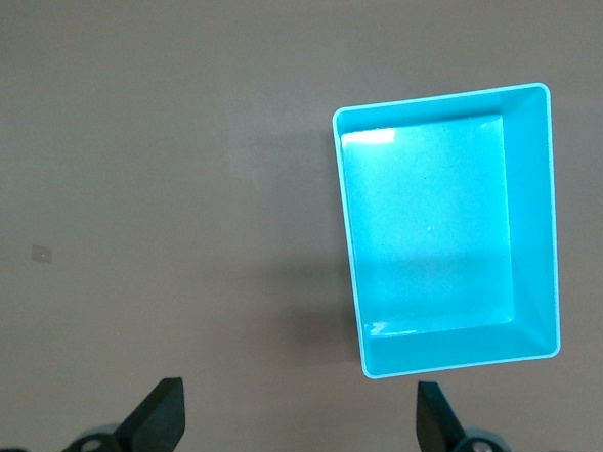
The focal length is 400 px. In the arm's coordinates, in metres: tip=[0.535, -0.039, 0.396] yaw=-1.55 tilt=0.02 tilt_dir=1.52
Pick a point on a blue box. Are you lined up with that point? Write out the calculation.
Blue box: pixel (446, 183)
Spot straight below the gripper: (324, 256)
Gap right in the picture ≈ 0.171 m
Gap up in the picture ≈ 0.101 m
Picture right, in the arm's axes = (cos(yaw), sin(yaw)) = (cos(-1.55), sin(-1.55)) = (0.021, -1.000)
Picture up, in the arm's axes = (-sin(yaw), cos(yaw)) = (1.000, 0.021)
Move = gap right · picture right + gap up · picture up = 0.171 · (0.021, -1.000) + 0.101 · (1.000, 0.021) = (0.105, -0.169) m
Goal = tip + move = (0.535, -0.039) + (0.105, -0.169) = (0.640, -0.208) m
Distance to move = √(0.105² + (-0.169)²) = 0.199 m
Lined up (within 0.02 m)? 0.199 ≥ 0.02, so no
